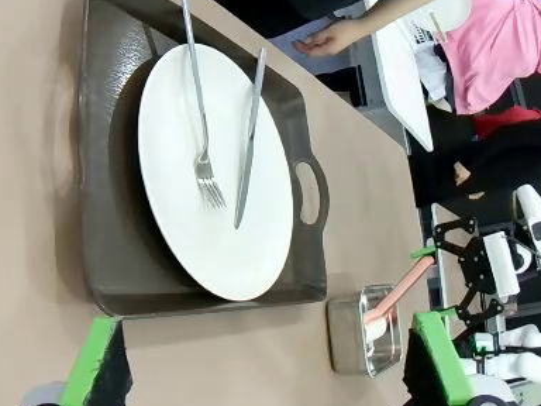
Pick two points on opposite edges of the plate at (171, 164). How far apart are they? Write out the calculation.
True span ≈ 25.3 cm
Edge pixels: (174, 48), (257, 297)
Span in pixels = √((257 - 174)² + (297 - 48)²) = 262 px
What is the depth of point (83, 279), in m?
0.350
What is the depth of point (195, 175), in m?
0.471
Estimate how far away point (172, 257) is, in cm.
43.8
